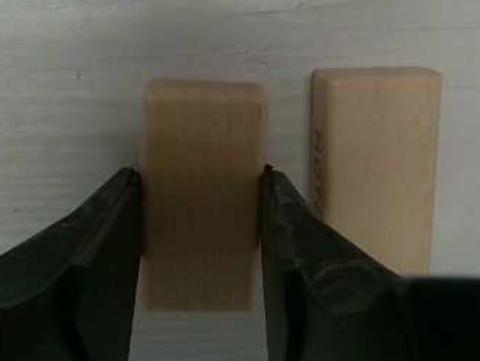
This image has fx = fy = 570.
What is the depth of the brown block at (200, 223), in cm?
14.5
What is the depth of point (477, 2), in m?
0.151
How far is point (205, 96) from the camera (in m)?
0.134
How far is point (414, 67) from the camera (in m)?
0.149
